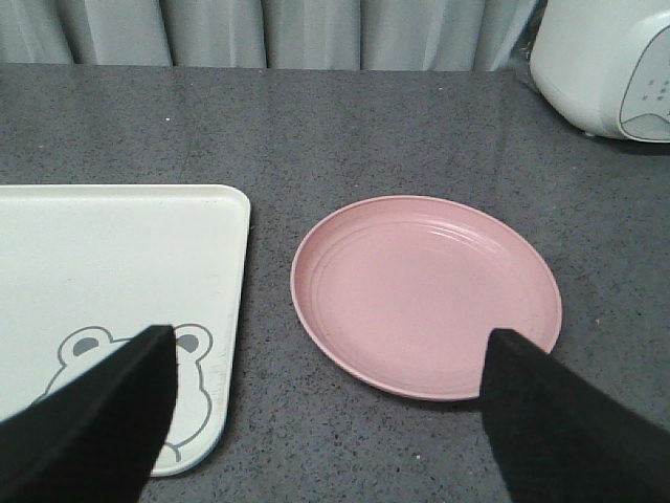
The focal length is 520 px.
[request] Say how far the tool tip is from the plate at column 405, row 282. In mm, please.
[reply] The plate at column 405, row 282 is 301 mm away.
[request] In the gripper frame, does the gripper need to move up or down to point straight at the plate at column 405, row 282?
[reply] Move down.
